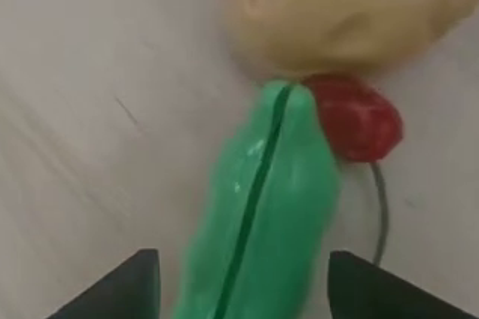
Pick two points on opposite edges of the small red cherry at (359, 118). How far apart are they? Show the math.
Physical span ~ 2.3 cm
Opposite edges: (341, 75), (377, 159)
Span in pixels = sqrt((377 - 341)**2 + (159 - 75)**2) = 91 px
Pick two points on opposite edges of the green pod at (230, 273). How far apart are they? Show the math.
Physical span ~ 3.1 cm
Opposite edges: (186, 261), (307, 294)
Span in pixels = sqrt((307 - 186)**2 + (294 - 261)**2) = 125 px
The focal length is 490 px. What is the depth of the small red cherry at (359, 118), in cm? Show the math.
Distance from the camera = focal length * physical span / span in pixels = 490 * 2.3 / 91 = 12.4 cm
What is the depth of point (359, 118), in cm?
11.8
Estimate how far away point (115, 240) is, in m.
0.145
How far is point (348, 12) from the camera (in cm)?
10.5
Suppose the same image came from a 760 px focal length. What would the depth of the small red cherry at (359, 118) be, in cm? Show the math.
Distance from the camera = focal length * physical span / span in pixels = 760 * 2.3 / 91 = 19.2 cm
